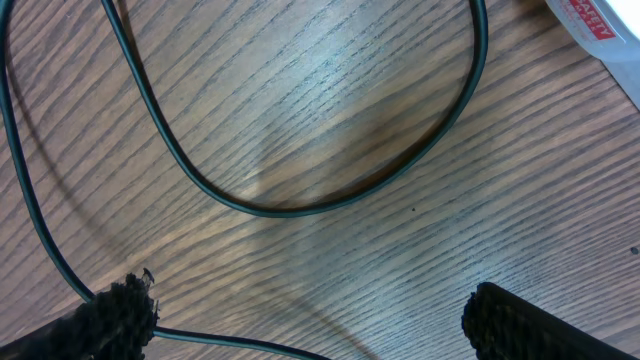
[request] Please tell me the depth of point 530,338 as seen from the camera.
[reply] 0.071m
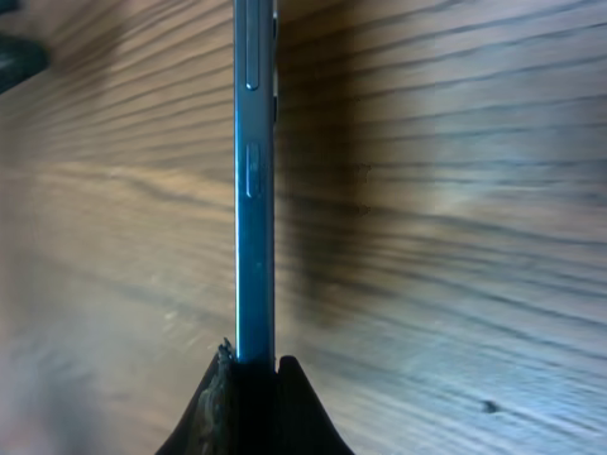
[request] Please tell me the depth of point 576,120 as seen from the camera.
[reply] 0.112m
